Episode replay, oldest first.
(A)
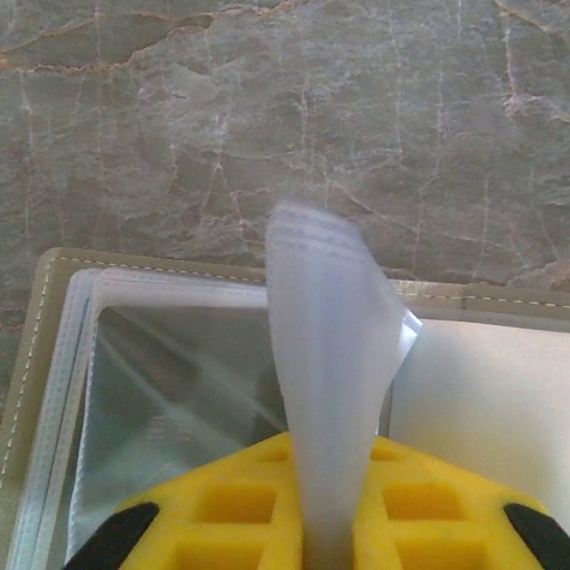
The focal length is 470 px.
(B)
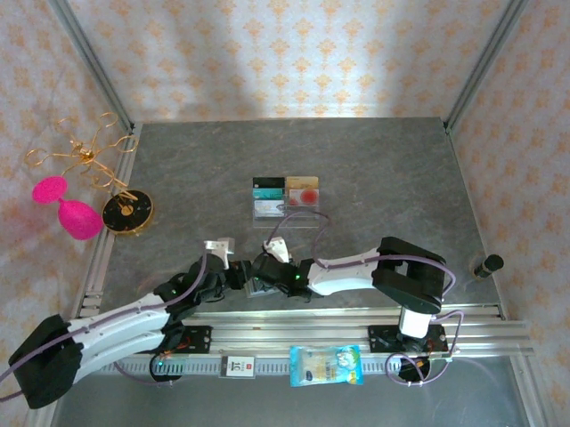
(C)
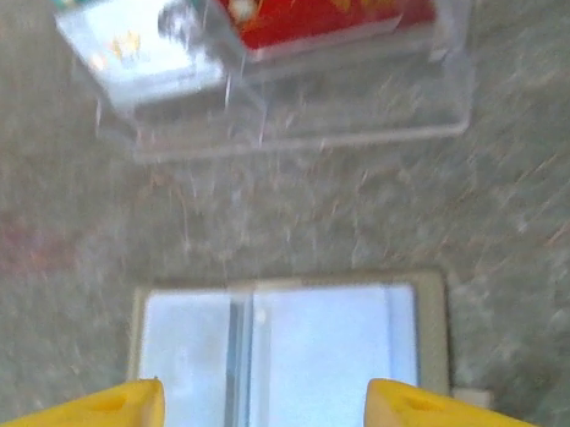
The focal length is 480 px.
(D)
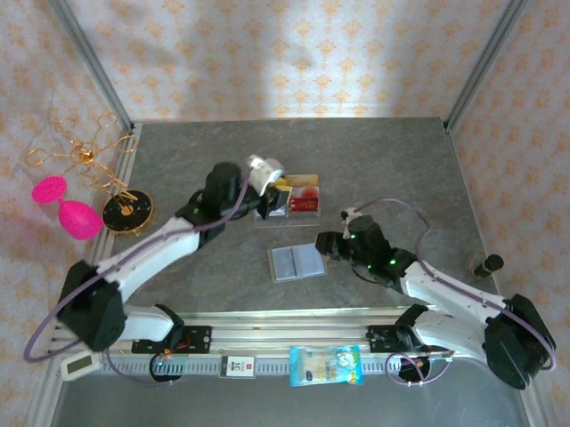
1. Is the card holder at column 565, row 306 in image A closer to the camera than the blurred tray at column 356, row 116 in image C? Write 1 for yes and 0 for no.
1
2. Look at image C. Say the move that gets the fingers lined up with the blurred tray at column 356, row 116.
right: 41 mm and up: 22 mm
